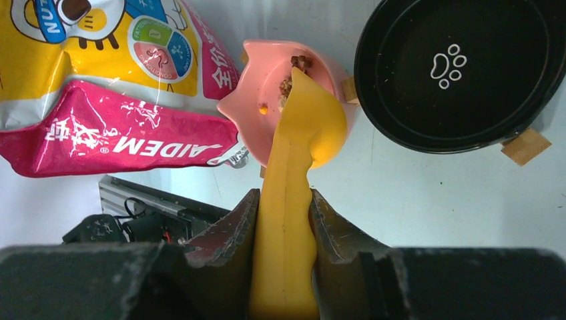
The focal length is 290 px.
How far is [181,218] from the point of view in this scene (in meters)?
0.511

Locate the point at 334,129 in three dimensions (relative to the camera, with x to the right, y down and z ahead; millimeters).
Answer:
(32, -21, 187)

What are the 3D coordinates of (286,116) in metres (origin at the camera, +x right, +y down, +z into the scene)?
(0.001, -0.027, 0.171)

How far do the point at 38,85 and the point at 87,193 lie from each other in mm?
625

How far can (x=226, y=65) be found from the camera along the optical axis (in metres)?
0.325

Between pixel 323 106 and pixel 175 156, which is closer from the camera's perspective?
pixel 323 106

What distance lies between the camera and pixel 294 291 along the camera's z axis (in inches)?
3.42

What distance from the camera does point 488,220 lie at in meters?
0.235

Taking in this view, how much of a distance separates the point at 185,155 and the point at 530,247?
1.073 feet

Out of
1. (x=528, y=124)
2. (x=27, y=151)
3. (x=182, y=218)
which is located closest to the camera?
(x=528, y=124)

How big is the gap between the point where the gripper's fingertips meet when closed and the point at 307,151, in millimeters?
26

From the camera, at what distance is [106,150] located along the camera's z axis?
27.6cm

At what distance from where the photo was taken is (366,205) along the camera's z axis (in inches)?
11.80

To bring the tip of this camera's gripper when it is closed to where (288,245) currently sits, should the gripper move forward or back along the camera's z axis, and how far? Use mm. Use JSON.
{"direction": "back", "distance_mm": 51}

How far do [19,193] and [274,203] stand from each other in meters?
0.782

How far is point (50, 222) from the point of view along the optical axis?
0.683 meters

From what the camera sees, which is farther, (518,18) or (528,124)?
(518,18)

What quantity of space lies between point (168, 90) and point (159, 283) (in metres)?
0.263

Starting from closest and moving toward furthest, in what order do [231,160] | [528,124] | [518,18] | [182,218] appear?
[528,124] < [518,18] < [231,160] < [182,218]

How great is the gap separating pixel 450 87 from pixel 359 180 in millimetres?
124

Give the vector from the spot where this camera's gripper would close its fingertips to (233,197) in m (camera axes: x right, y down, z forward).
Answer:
(-0.077, 0.037, 0.279)

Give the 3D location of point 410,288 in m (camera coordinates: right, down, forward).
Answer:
(0.016, 0.016, 0.036)

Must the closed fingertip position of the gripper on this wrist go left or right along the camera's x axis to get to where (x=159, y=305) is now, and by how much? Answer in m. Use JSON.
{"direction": "left", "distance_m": 0.016}

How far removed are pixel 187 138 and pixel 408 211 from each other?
234 millimetres

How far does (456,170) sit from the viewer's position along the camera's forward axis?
24.4 cm

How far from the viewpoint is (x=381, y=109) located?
0.240m
